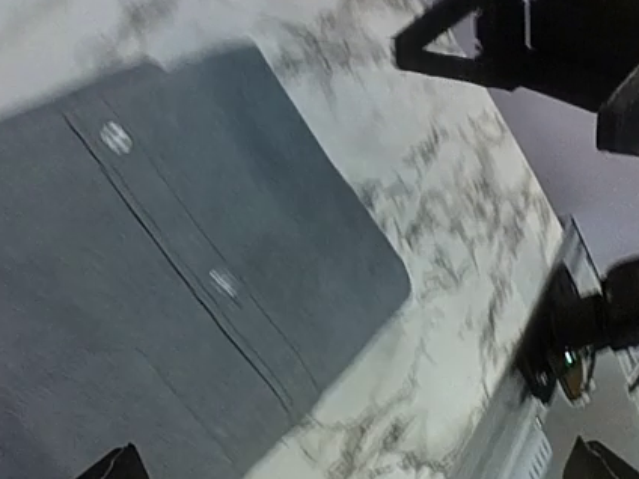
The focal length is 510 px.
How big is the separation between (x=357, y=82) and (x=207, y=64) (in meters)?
0.179

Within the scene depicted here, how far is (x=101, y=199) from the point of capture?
22.5 centimetres

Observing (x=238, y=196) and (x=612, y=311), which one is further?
(x=612, y=311)

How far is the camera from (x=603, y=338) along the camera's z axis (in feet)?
1.545

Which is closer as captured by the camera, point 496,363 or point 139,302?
point 139,302

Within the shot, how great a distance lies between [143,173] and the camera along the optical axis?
243 millimetres

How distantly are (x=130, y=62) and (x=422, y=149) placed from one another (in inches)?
11.10

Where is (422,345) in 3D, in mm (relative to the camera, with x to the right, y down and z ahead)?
(80, 83, 386)

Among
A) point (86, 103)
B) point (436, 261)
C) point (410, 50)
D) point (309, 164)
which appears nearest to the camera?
point (410, 50)

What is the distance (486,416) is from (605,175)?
1.345ft

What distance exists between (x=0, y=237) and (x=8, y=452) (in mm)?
89

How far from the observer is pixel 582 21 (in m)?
0.203

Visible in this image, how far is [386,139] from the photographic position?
437mm

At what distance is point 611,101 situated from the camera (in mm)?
129

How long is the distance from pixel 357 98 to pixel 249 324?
0.822 feet

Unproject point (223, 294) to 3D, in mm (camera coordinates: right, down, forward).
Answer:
(-47, 27, 248)

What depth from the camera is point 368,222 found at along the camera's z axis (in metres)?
0.341

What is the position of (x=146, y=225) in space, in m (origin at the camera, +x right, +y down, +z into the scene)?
(-0.083, -0.006, 0.235)

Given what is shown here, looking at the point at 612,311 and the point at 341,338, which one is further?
the point at 612,311

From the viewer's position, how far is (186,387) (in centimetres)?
21.6

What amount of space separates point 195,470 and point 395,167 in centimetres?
30.6

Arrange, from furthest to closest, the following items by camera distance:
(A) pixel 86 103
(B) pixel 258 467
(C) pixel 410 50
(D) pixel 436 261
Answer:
(D) pixel 436 261, (B) pixel 258 467, (A) pixel 86 103, (C) pixel 410 50

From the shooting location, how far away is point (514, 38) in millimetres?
230
